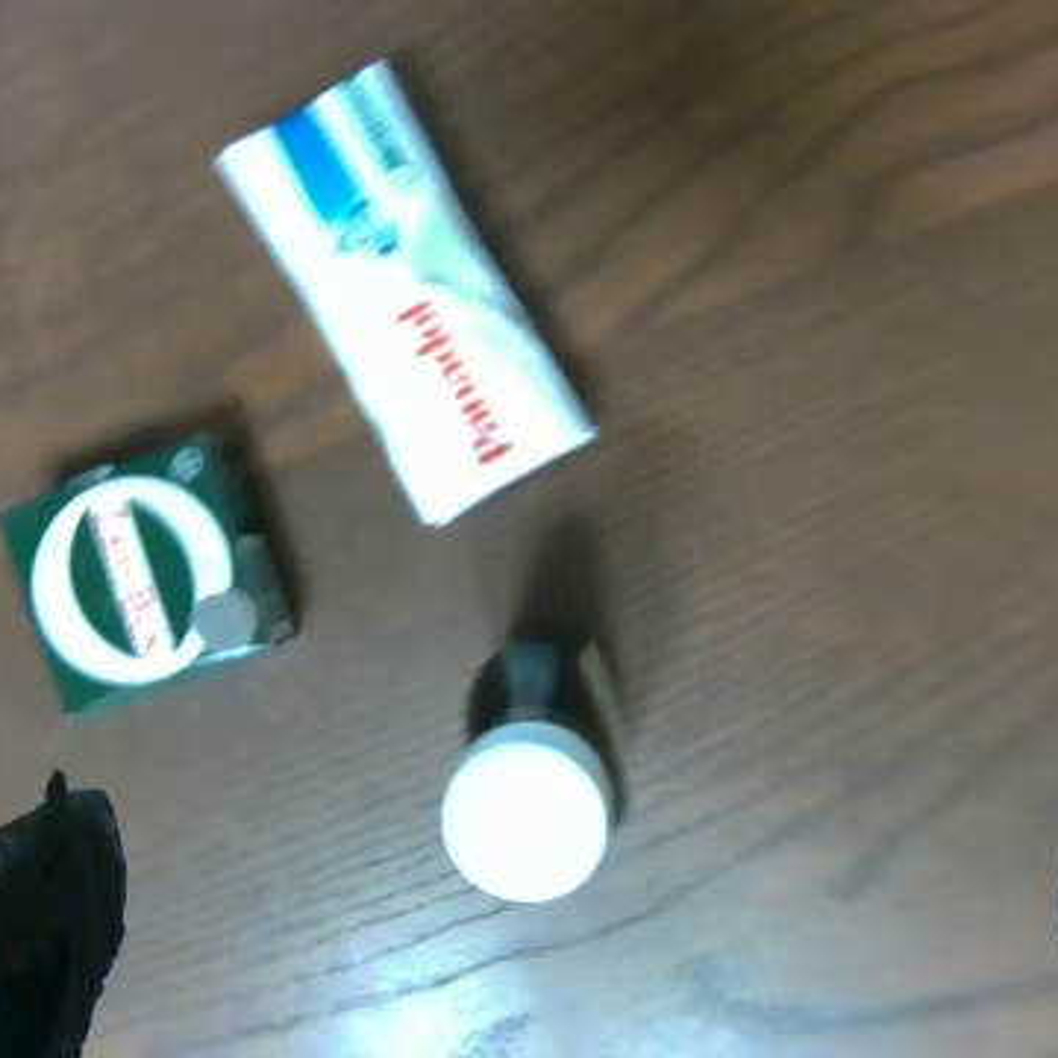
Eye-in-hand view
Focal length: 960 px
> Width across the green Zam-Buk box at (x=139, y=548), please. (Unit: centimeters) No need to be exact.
It measures about 7 cm.
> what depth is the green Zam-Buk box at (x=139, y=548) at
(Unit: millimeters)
Somewhere near 261 mm.
